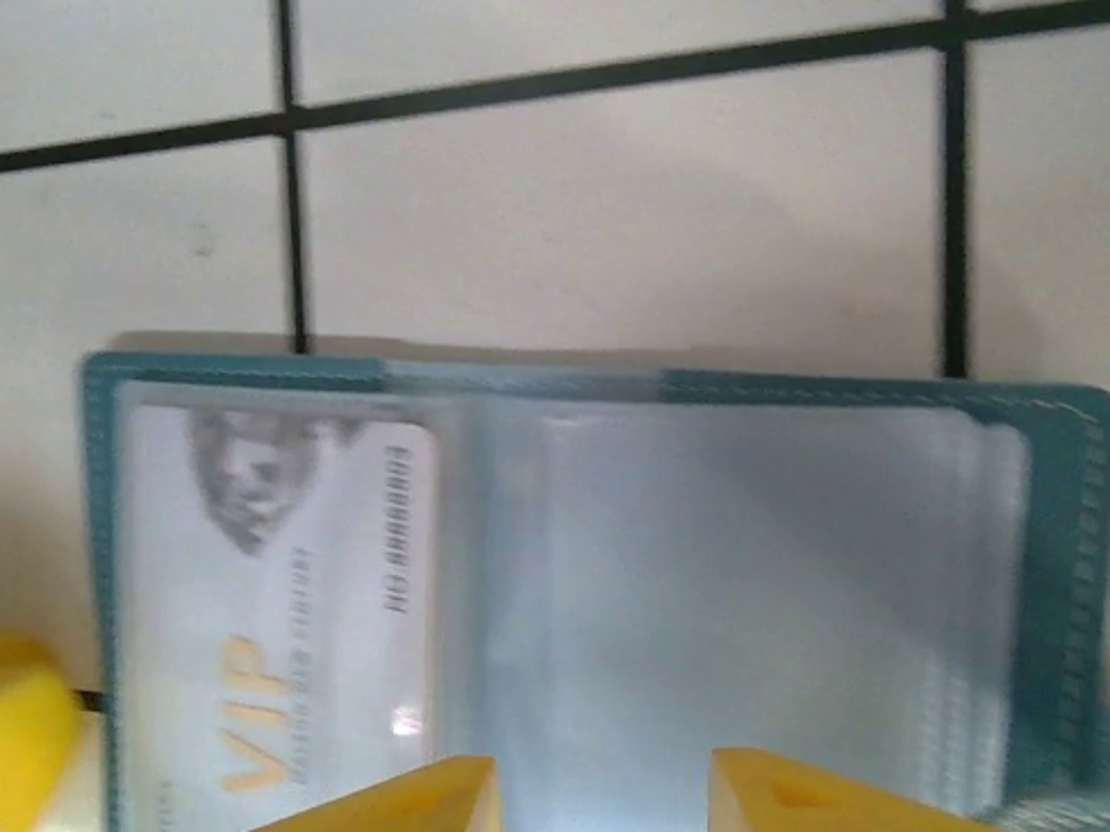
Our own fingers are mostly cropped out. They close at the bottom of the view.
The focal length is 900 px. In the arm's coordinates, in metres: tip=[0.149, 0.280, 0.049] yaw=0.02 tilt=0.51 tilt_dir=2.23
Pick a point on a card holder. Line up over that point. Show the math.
Card holder: pixel (1038, 578)
Spot straight below the gripper: (675, 704)
Error right in the picture ≈ 0.045 m
Error up in the picture ≈ 0.019 m
Picture right, in the arm's axes = (cos(yaw), sin(yaw)) = (cos(0.02), sin(0.02)) = (1.000, 0.020)
Picture up, in the arm's axes = (-sin(yaw), cos(yaw)) = (-0.020, 1.000)
Move = error right × picture right + error up × picture up = 0.045 × (1.000, 0.020) + 0.019 × (-0.020, 1.000) = (0.045, 0.020) m
Target = tip + move = (0.149, 0.280) + (0.045, 0.020) = (0.194, 0.300) m
Length of the move = √(0.045² + 0.020²) = 0.049 m
Already lined up (within 0.02 m)? 0.049 ≥ 0.02, so no
